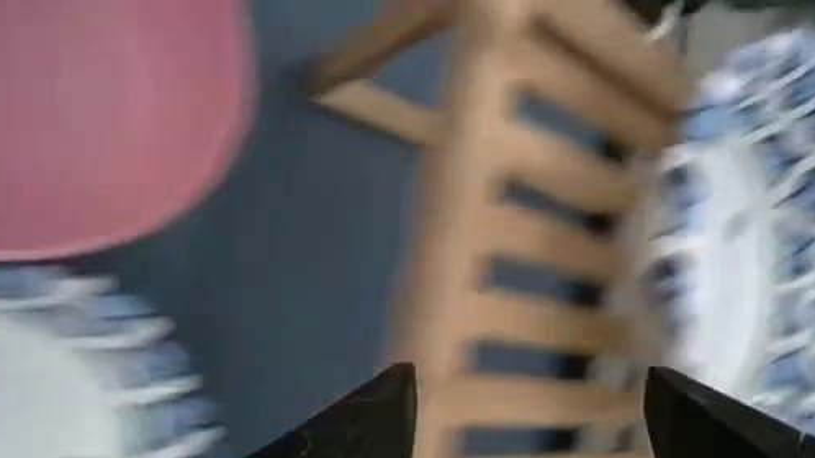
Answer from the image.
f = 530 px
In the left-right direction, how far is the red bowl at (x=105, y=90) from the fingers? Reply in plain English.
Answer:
I'd say 163 mm left.
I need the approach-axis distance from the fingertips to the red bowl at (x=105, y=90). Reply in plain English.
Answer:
That'd be 130 mm.
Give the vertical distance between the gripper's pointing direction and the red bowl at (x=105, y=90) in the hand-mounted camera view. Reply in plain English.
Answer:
59 mm up in the wrist view.
